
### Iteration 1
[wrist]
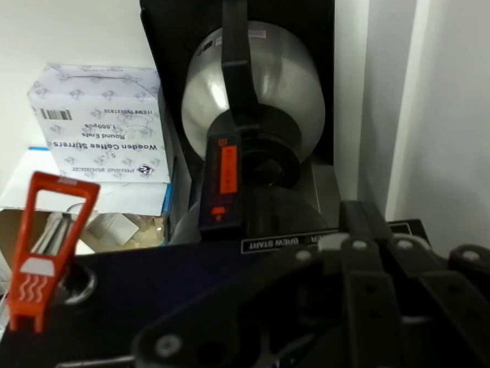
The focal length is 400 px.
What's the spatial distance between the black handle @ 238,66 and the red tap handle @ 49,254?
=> 220 mm
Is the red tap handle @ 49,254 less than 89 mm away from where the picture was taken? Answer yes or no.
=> no

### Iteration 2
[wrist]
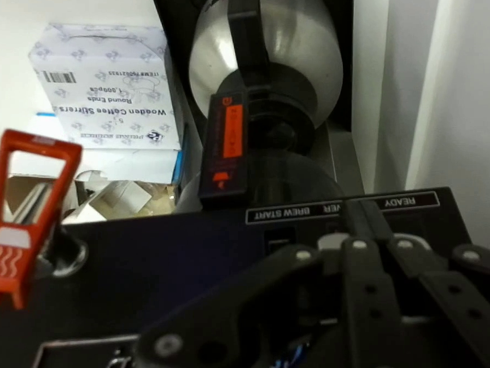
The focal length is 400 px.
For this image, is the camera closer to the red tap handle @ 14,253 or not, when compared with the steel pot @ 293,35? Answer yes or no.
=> yes
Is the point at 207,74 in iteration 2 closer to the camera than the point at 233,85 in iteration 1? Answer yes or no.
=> no

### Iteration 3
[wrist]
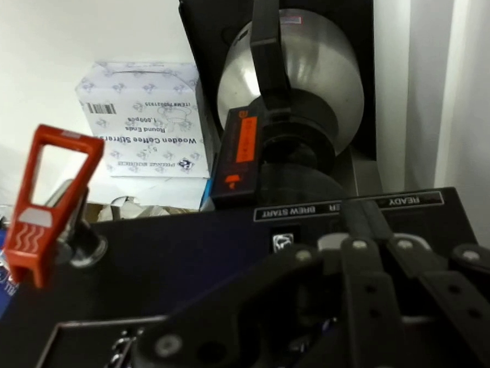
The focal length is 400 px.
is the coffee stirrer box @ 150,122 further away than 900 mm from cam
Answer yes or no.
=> no
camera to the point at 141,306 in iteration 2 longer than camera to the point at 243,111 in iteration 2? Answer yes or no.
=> no

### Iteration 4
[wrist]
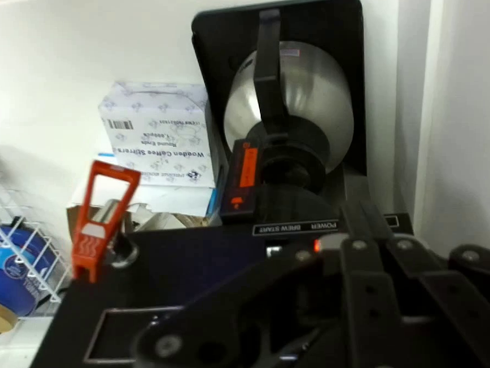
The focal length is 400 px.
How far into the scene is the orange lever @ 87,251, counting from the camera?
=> 223 mm
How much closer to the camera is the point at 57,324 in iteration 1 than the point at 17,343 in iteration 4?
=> 738 mm
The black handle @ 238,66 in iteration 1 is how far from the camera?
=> 339 mm
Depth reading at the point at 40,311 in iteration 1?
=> 170 mm
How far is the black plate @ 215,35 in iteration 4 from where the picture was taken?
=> 521 mm
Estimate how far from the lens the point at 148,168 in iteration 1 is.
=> 555 mm
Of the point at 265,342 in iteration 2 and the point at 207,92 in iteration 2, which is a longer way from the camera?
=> the point at 207,92 in iteration 2
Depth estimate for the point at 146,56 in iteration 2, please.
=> 451 mm
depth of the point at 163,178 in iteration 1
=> 569 mm
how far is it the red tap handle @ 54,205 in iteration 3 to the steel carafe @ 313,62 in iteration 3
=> 305 mm
